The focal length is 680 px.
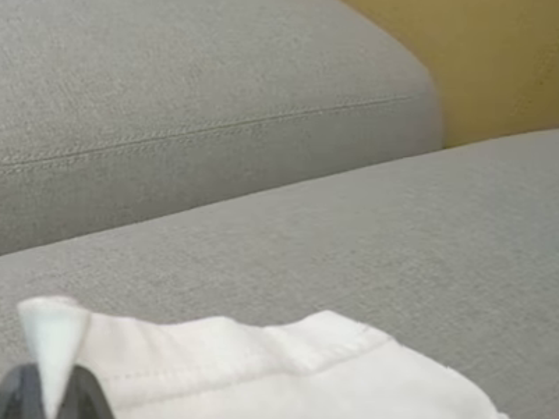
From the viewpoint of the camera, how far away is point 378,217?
42.4cm

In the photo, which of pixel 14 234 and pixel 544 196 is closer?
pixel 14 234

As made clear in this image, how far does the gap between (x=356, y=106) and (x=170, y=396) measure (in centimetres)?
54.0

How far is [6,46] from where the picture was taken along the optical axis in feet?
1.616

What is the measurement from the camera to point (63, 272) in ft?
1.037

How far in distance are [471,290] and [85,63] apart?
0.307 m

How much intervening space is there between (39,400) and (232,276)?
250 millimetres

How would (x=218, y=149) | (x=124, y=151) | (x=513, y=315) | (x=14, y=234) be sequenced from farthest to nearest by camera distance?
1. (x=218, y=149)
2. (x=124, y=151)
3. (x=14, y=234)
4. (x=513, y=315)

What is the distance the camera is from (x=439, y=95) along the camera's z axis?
773 mm

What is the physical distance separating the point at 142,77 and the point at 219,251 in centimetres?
22.2

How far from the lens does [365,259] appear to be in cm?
37.4

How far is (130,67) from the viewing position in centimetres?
52.8

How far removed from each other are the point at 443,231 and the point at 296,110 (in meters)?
0.210

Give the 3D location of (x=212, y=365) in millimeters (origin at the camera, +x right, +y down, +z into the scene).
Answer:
(-12, 29, 130)

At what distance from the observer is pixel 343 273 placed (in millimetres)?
358

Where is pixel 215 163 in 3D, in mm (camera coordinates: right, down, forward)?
(-48, -35, 541)

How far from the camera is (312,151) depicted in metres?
0.609

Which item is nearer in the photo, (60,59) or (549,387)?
(549,387)

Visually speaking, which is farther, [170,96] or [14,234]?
[170,96]

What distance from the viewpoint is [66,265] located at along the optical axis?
0.322 meters

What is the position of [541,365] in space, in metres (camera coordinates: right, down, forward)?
(0.109, 0.069, 0.334)

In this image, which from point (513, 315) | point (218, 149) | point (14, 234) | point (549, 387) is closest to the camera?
point (549, 387)

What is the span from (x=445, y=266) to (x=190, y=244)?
127 mm
